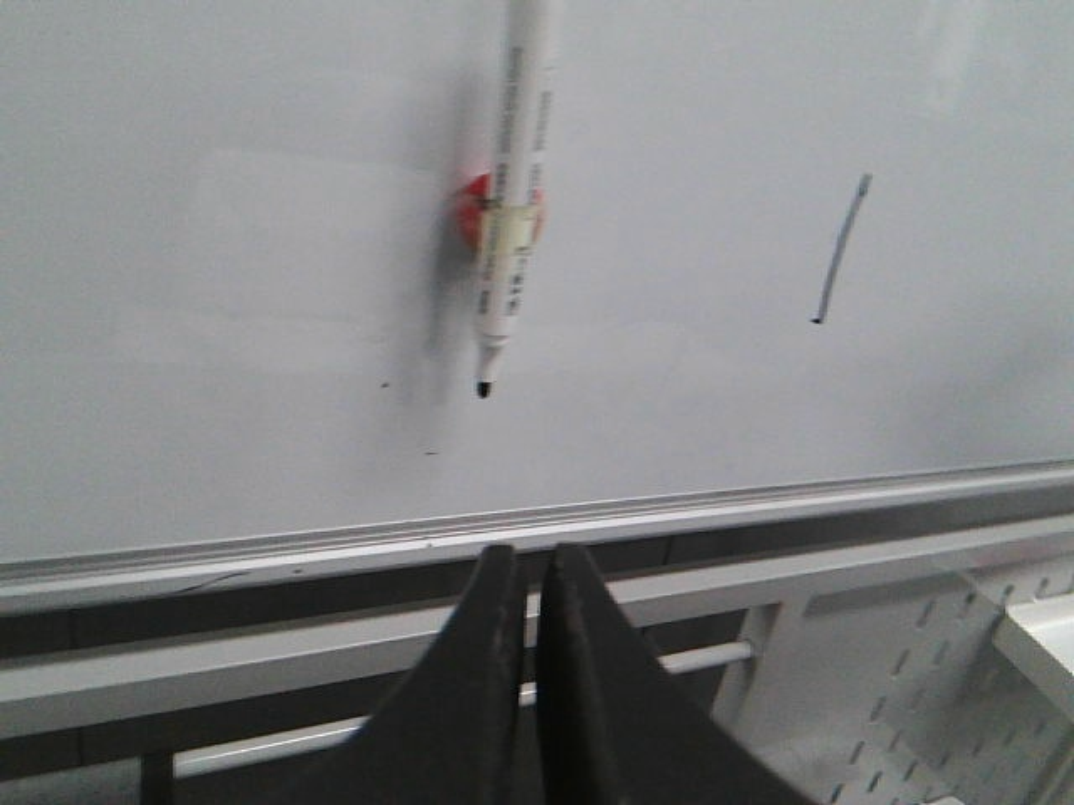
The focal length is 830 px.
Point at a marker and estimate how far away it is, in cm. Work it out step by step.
Location: (509, 222)
Opposite edges: (490, 195), (540, 201)
Size in the image = √((540 − 490)² + (201 − 195)²) = 50 px
Actual size ≈ 1.5 cm
Depth = focal length × actual size ÷ size in the image = 830 × 1.5 ÷ 50 = 24.9 cm
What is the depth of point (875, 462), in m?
0.425
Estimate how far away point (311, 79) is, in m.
0.229
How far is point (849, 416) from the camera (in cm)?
39.9
